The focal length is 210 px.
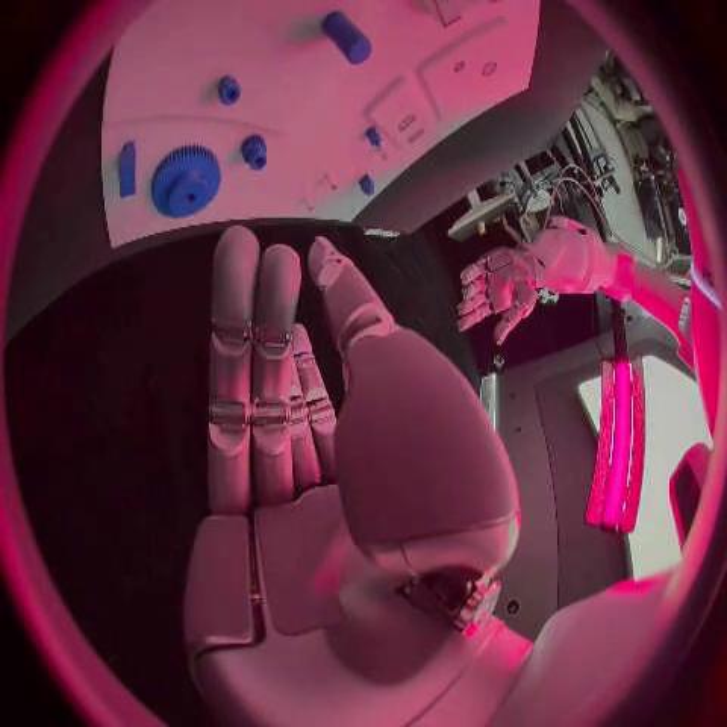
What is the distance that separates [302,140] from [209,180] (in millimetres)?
94

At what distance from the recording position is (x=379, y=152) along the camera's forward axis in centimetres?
21.6

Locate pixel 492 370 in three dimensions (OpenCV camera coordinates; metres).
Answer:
(1.887, 0.095, 2.479)

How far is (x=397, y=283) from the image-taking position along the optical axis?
3.887 feet

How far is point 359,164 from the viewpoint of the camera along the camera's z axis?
0.229 metres

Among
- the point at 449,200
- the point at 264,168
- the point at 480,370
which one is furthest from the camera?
the point at 480,370

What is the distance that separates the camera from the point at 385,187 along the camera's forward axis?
1.042 ft

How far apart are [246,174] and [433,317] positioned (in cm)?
155.7

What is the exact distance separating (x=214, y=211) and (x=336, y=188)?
17.5 centimetres

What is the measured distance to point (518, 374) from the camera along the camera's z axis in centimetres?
214.6

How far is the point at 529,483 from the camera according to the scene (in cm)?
123.1

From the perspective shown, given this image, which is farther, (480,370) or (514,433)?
(480,370)

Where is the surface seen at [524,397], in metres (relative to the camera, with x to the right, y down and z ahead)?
(1.911, 0.329, 1.853)

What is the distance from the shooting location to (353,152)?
201mm

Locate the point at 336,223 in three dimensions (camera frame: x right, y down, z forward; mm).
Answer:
(-42, -214, 355)

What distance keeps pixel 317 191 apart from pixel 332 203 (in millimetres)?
52

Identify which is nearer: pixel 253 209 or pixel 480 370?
pixel 253 209

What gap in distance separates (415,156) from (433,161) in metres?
0.061

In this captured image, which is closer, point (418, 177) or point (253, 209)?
point (253, 209)

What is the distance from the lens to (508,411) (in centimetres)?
185.8

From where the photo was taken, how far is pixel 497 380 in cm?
225.9

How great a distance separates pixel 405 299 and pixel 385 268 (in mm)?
205

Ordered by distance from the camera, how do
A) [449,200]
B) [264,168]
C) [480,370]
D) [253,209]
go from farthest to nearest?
[480,370]
[449,200]
[253,209]
[264,168]
